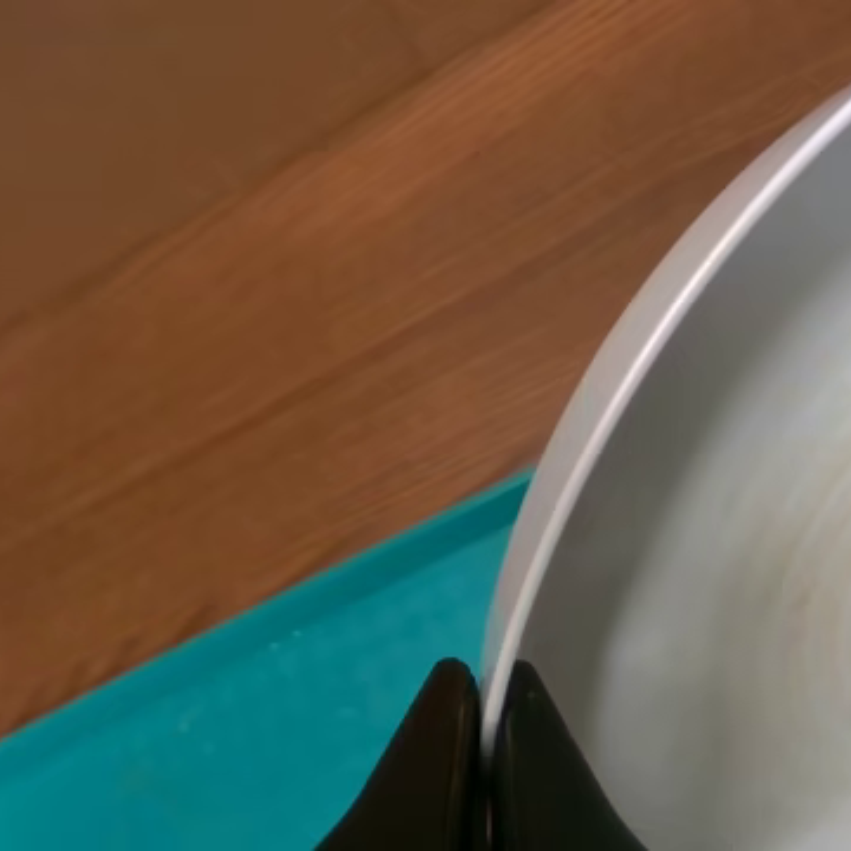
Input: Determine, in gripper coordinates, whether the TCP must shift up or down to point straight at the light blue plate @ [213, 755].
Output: Down.
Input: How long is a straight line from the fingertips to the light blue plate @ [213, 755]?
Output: 0.317 metres.
